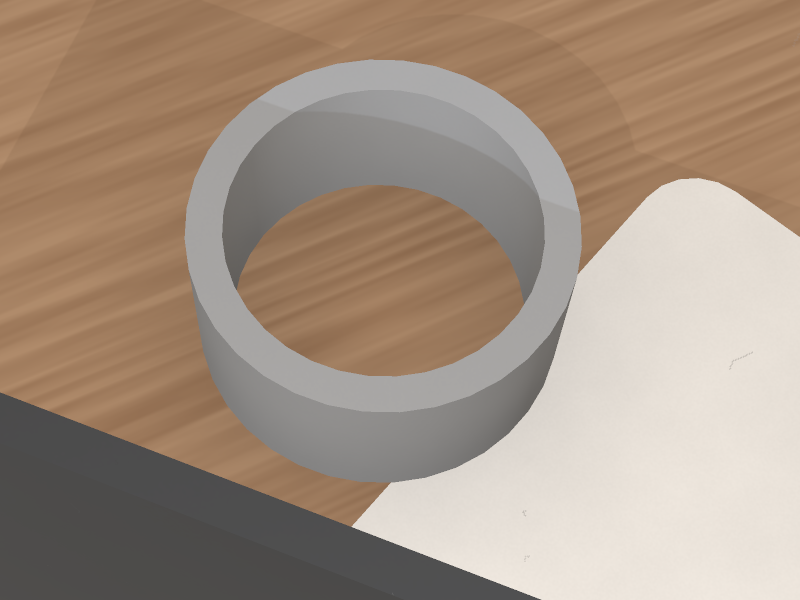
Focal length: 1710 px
**Depth reading at pixel (x=605, y=502)? (Unit: millimeters) A rough figure will do. Spell it out.**
Four hundred twenty-six millimetres

**Compare the depth of pixel (x=584, y=237) and pixel (x=324, y=369); which is closer to the camera?**
Pixel (x=324, y=369)

**Can you estimate how far pixel (x=324, y=369) is from pixel (x=605, y=502)? (Unit: millimeters) A rough figure will do. Spell it out.**
Eighty-six millimetres

**Report the point-to-point distance between pixel (x=313, y=402) and pixel (x=201, y=196). (Unit: millimeters) A rough figure will do. Spell it out.**
Fifty-eight millimetres

**Has pixel (x=397, y=462) got more than 300 millimetres of space between it and the camera?**
Yep

